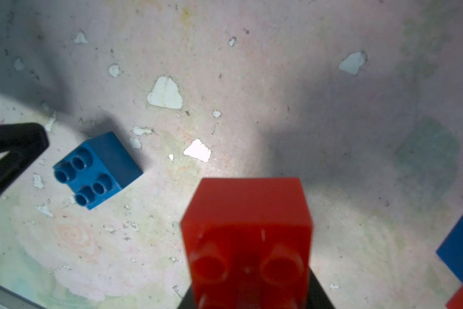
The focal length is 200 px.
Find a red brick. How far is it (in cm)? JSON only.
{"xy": [246, 219], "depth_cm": 5.5}
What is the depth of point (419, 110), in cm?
9.7
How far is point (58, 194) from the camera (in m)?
0.148
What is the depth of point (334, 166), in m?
0.112
